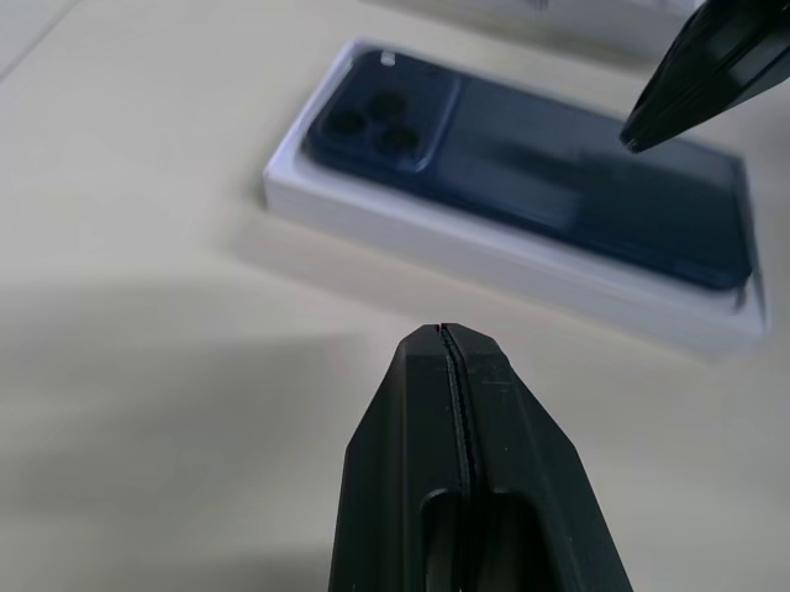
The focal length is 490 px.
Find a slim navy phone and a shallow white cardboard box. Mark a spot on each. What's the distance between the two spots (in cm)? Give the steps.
Slim navy phone: pixel (531, 173), depth ≈ 16.4 cm
Shallow white cardboard box: pixel (494, 253), depth ≈ 15.4 cm
Gap across the image ≈ 3.1 cm
Depth gap = 16.4 − 15.4 = 1.0 cm
Straight-line distance = √(gap across the image² + depth gap²) = √(3.1² + 1.0²) = 3.3 cm
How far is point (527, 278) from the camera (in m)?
0.155
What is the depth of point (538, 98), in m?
0.184
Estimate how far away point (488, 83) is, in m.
0.185
